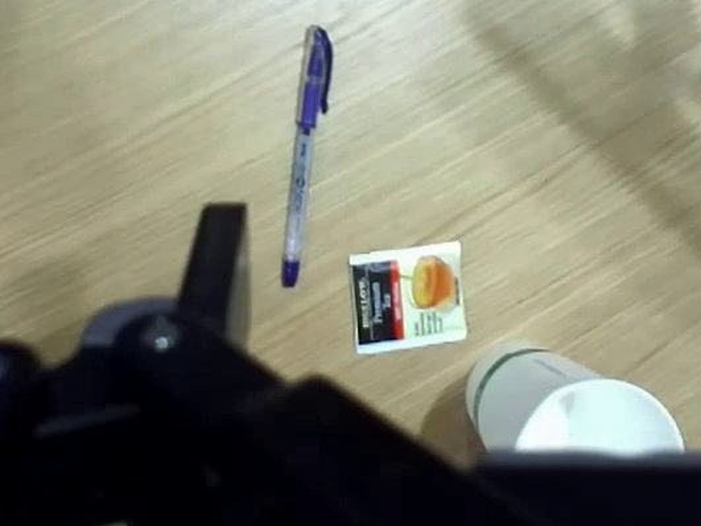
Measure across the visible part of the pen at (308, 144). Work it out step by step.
True size ≈ 14.1 cm
Edge pixels: (294, 285), (320, 29)
Size in pixels = √((320 − 294)² + (285 − 29)²) = 257 px
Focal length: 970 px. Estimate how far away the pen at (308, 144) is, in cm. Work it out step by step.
Depth = focal length × true size / size in pixels = 970 × 14.1 / 257 = 53.2 cm
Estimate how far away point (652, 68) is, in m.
0.57
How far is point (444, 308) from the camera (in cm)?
55.0
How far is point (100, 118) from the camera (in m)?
0.51
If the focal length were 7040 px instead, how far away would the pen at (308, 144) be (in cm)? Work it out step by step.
Depth = focal length × true size / size in pixels = 7040 × 14.1 / 257 = 386.2 cm
